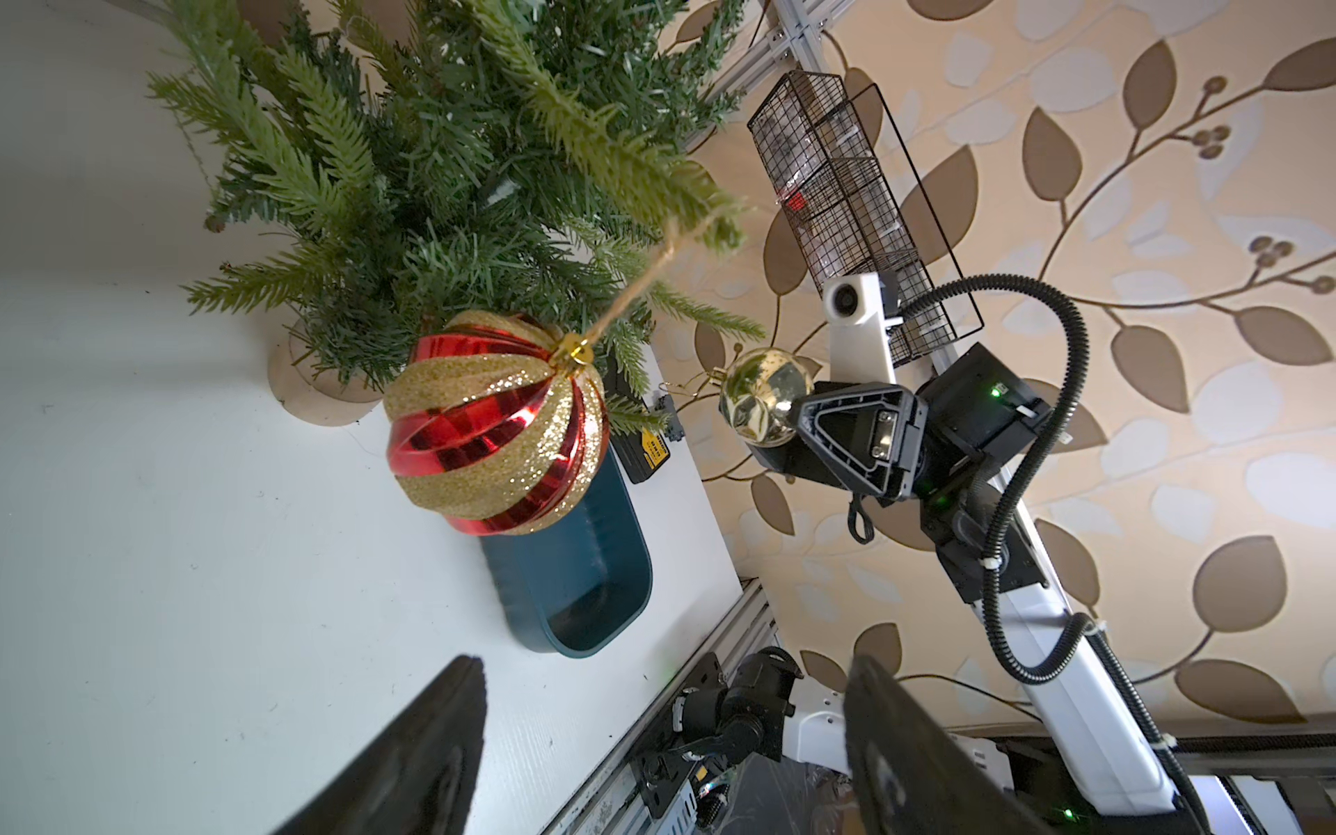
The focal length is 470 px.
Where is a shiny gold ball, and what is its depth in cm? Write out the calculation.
Location: (767, 378)
Opposite edges: (745, 441), (781, 350)
Size in the image = sqrt((781 - 745)**2 + (441 - 350)**2) = 98 px
Actual size ~ 5.8 cm
Distance = focal length * actual size / size in the image = 470 * 5.8 / 98 = 27.8 cm
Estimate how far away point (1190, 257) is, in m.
0.526
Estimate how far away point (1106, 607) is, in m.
0.597
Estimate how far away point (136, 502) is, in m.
0.280
